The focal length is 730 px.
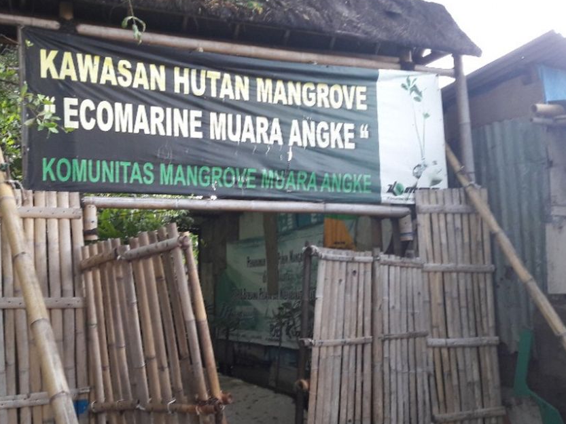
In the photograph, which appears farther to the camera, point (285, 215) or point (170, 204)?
point (285, 215)

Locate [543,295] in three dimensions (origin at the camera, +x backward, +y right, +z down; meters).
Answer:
(-6.65, 2.32, 0.74)

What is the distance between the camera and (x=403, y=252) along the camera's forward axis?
7.05 metres

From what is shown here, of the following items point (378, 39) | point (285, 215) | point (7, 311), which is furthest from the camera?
point (285, 215)

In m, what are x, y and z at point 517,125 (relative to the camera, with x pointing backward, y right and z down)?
(-7.20, 2.27, -0.84)

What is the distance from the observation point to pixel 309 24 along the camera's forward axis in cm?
654

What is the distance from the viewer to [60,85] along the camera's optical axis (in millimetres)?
5527

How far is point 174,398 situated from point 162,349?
31 cm

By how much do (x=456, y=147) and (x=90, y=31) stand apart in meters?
4.00

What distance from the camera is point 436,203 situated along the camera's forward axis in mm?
6983

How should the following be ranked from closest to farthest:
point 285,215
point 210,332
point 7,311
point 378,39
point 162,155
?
1. point 7,311
2. point 162,155
3. point 378,39
4. point 285,215
5. point 210,332

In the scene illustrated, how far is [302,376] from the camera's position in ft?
19.8

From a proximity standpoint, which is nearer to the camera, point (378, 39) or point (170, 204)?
point (170, 204)

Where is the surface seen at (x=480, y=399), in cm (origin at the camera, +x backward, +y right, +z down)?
(-691, 183, 174)

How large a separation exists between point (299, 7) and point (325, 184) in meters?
1.63

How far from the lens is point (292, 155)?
648 centimetres

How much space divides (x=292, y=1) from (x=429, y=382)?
3.66 metres

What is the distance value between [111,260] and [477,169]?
4.23 metres

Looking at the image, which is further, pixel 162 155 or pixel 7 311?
pixel 162 155

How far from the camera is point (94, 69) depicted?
568cm

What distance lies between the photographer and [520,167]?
7138 millimetres

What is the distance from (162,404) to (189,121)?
2.49 metres

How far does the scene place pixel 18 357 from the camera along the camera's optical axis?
4.98 meters
